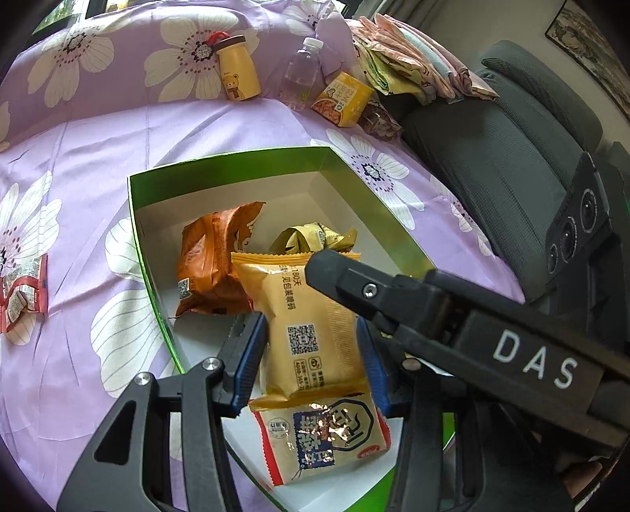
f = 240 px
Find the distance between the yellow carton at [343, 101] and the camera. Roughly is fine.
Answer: Roughly 17 inches.
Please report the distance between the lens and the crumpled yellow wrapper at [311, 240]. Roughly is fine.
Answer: Roughly 7 inches from the viewpoint.
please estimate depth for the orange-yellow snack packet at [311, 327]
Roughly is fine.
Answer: Roughly 4 inches.
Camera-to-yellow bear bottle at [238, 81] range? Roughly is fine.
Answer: Roughly 13 inches.
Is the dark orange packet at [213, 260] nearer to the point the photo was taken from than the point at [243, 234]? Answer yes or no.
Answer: Yes.
